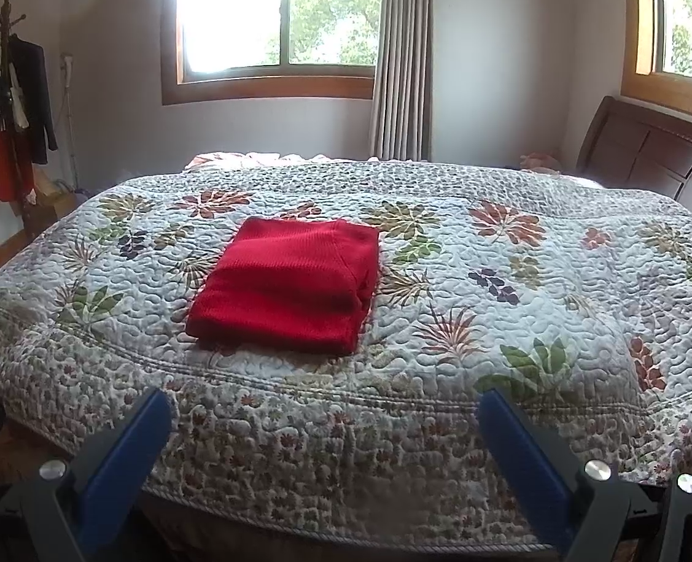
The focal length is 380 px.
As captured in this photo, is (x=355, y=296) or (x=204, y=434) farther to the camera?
(x=355, y=296)

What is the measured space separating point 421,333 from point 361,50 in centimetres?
221.8

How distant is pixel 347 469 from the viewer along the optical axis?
34.5 cm

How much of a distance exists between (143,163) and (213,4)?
1.25 meters

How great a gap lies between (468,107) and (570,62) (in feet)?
2.76

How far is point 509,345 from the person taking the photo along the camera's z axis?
416mm

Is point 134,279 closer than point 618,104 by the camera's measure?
Yes

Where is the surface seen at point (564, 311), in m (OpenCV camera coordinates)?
(0.305, 0.041, 0.460)

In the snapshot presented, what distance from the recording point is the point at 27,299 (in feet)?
1.52

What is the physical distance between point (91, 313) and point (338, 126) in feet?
6.85

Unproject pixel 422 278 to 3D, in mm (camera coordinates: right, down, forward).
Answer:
(109, -4, 529)

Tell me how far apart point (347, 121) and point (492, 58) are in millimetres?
1010

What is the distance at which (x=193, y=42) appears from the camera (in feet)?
6.60

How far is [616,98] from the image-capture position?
1.43 meters

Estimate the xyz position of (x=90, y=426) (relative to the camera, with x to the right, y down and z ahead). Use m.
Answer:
(-0.298, 0.171, 0.344)

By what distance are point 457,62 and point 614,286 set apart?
1872 mm

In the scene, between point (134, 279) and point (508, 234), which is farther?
point (508, 234)

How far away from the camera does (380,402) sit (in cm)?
37.7

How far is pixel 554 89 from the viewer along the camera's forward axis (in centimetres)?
194.1

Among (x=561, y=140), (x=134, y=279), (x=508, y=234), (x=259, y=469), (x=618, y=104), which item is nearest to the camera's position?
(x=259, y=469)

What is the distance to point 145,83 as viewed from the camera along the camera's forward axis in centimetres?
207.2

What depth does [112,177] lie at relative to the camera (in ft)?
7.96

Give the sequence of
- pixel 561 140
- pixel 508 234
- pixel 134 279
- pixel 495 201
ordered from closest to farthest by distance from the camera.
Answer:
1. pixel 134 279
2. pixel 508 234
3. pixel 495 201
4. pixel 561 140
